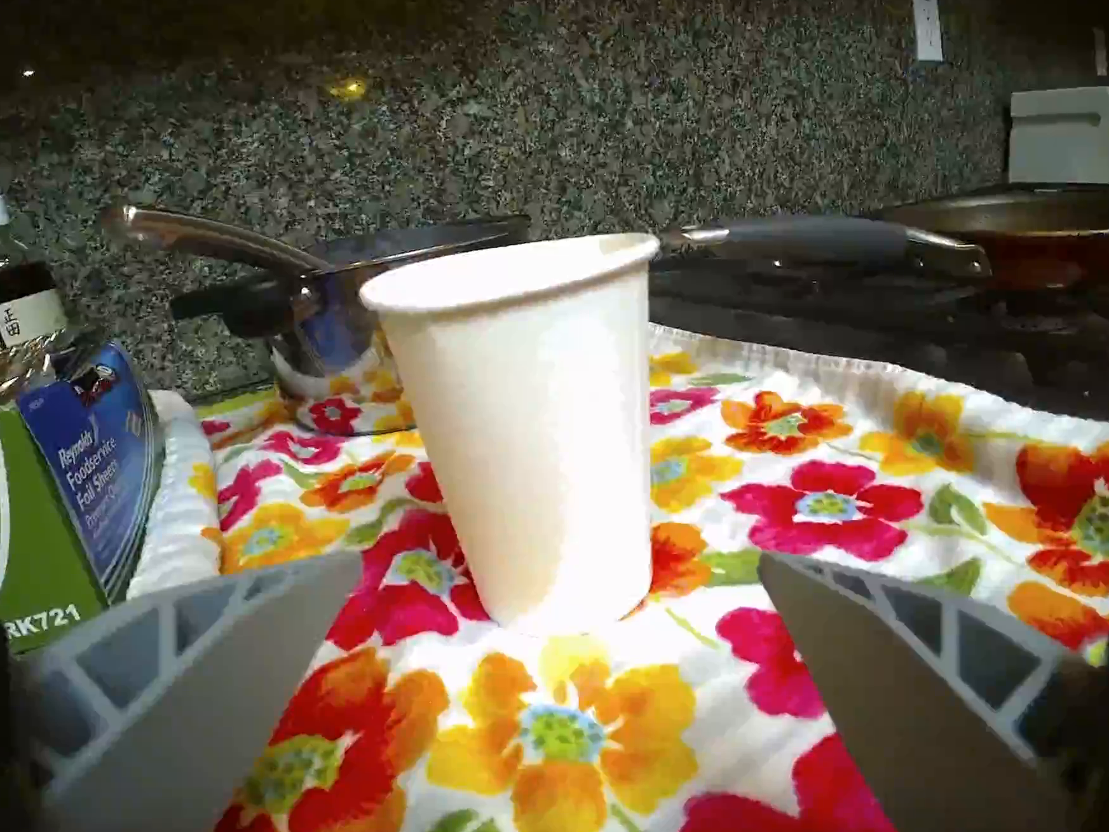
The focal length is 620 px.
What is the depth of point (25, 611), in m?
0.21
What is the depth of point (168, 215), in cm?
24.5
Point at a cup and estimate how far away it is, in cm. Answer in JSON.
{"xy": [529, 431], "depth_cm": 15.1}
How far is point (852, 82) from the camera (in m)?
0.84
